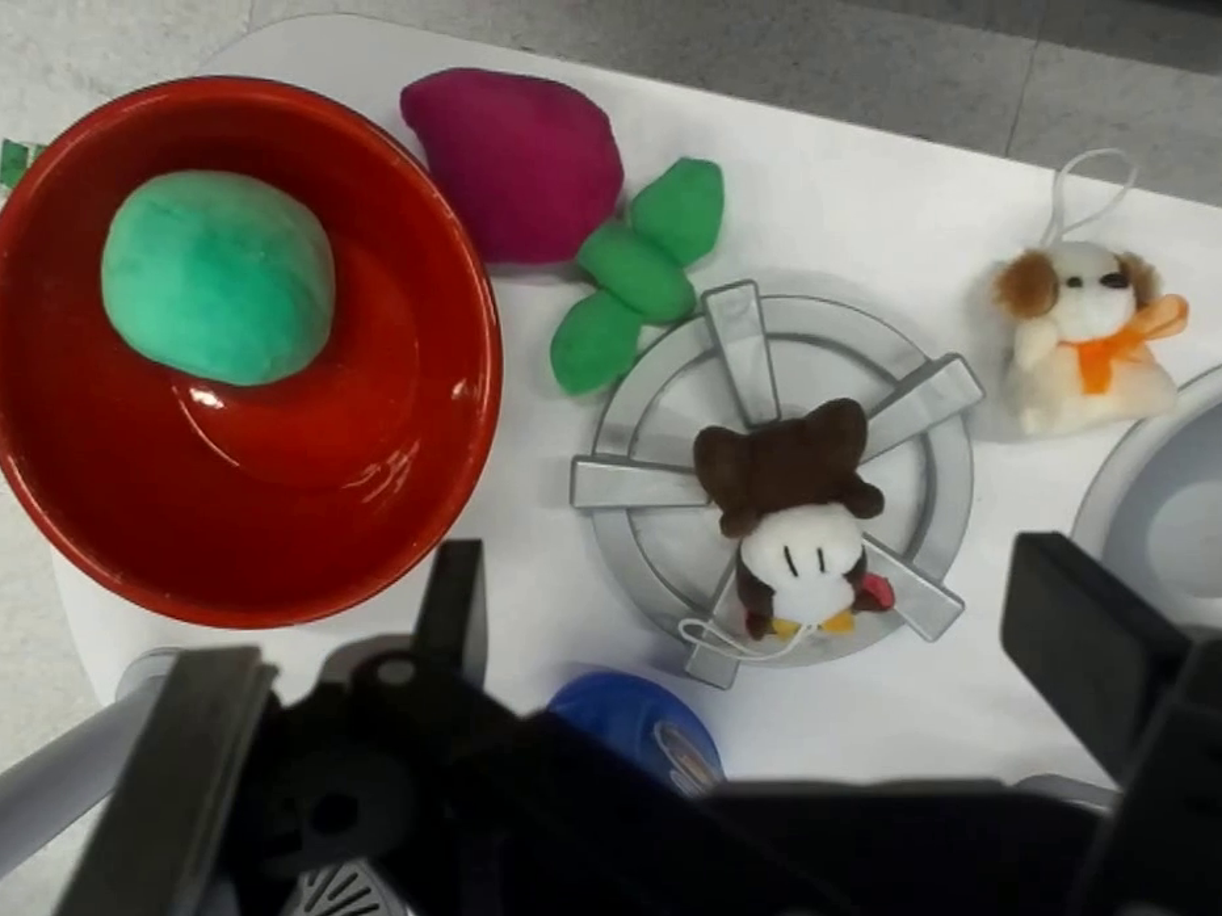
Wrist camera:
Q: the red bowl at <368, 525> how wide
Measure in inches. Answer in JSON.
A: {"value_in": 6.5}
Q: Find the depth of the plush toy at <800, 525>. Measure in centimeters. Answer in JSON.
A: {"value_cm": 30.5}
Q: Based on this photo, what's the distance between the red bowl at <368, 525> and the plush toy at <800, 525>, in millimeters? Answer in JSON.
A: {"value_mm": 154}
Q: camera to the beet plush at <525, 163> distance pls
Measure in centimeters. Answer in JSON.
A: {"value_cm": 32.8}
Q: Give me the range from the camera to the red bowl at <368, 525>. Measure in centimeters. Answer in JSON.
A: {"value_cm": 35.2}
